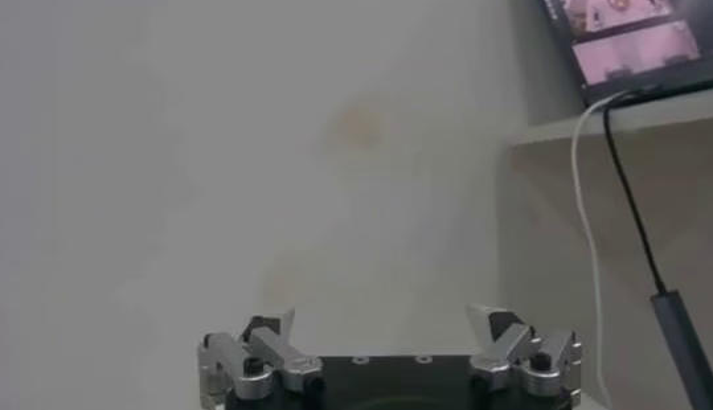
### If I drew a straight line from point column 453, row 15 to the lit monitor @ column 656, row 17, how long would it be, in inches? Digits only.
10.1

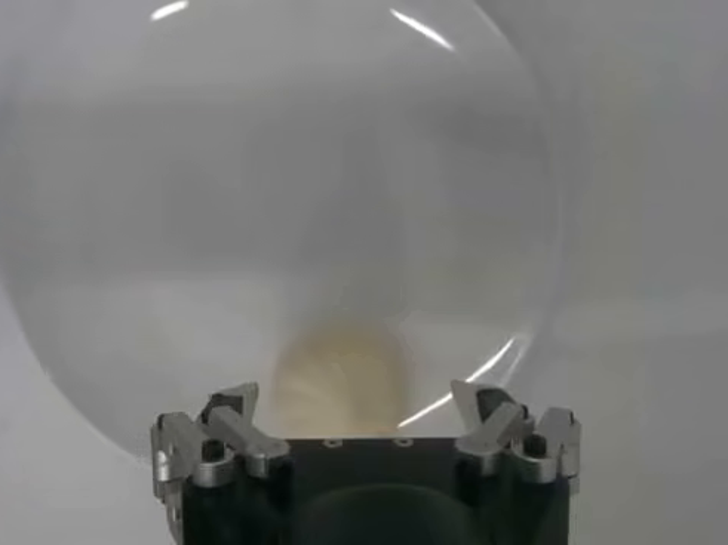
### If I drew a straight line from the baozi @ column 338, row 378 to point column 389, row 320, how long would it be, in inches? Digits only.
1.8

